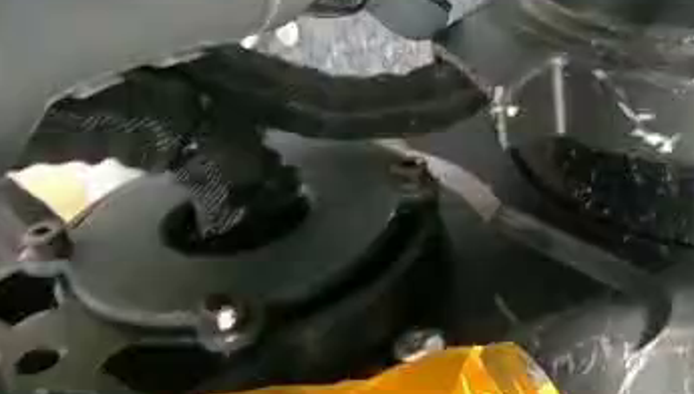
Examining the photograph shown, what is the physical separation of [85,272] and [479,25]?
0.079 metres

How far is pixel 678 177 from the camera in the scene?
142 mm

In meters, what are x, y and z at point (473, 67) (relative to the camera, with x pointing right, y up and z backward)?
(0.022, 0.023, -0.153)

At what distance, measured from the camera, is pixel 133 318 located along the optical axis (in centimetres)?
14.0

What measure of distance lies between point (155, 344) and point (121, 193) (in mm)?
41

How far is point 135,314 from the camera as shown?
14.1 cm

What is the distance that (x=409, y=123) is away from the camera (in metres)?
0.168

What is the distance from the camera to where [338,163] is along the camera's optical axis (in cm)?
16.4

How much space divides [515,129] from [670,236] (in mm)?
34

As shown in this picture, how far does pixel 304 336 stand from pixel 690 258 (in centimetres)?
6.6

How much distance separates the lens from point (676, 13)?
5.37 inches

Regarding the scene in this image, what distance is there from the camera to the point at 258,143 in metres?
0.158

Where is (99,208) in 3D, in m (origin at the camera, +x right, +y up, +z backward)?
(-0.042, -0.002, -0.168)

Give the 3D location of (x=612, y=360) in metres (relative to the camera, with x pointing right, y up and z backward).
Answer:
(0.044, -0.027, -0.138)

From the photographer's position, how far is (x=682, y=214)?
0.474ft

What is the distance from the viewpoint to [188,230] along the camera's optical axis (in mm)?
158
